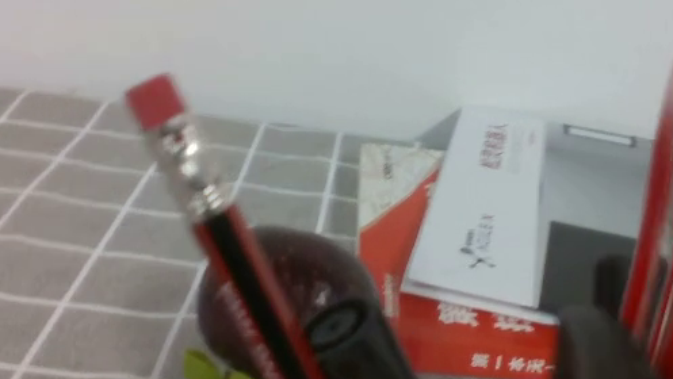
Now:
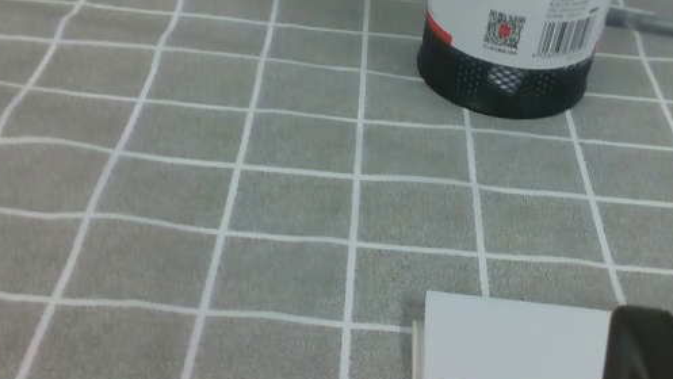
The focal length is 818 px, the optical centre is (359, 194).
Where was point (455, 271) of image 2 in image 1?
out of view
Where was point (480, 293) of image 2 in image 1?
out of view
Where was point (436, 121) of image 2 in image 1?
out of view
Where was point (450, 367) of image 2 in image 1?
out of view
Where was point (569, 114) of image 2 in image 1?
out of view
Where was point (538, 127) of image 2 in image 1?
out of view
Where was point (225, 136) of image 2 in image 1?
out of view
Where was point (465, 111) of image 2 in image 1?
out of view
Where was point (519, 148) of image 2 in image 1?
out of view
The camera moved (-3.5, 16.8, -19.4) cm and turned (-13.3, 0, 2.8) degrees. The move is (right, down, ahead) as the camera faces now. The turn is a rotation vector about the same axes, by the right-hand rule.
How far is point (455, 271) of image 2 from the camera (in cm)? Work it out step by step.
Match in image 1: out of view, so can't triangulate
Estimated depth ≈ 30.2 cm
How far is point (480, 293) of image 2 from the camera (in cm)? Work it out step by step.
Match in image 1: out of view, so can't triangulate
Estimated depth ≈ 29.5 cm
